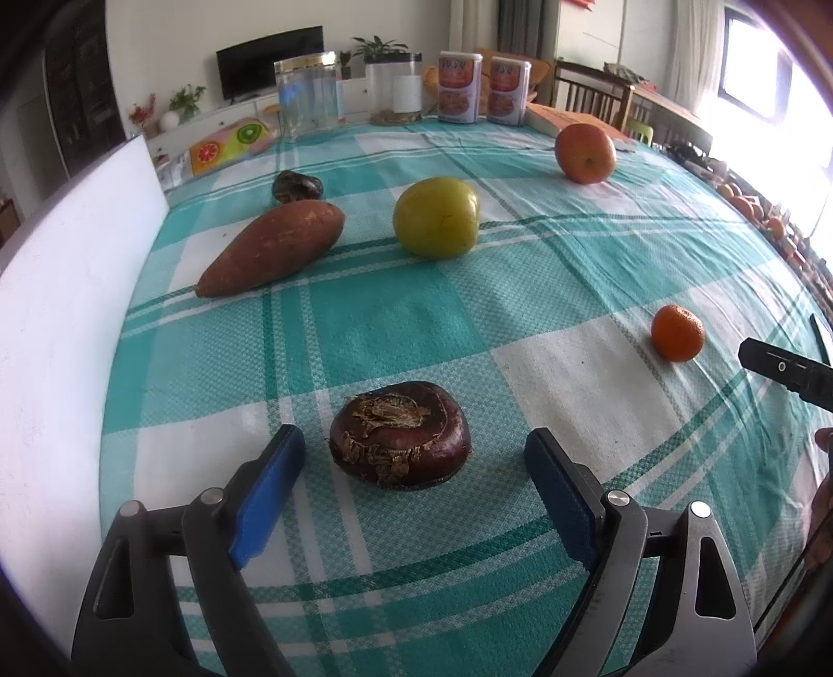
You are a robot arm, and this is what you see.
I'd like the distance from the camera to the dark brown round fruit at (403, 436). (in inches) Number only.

3.6

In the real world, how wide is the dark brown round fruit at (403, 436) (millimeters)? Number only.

43

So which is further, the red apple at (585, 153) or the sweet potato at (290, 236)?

red apple

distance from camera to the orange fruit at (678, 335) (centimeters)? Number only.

12.4

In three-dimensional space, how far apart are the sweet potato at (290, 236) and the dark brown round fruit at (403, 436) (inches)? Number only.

4.6

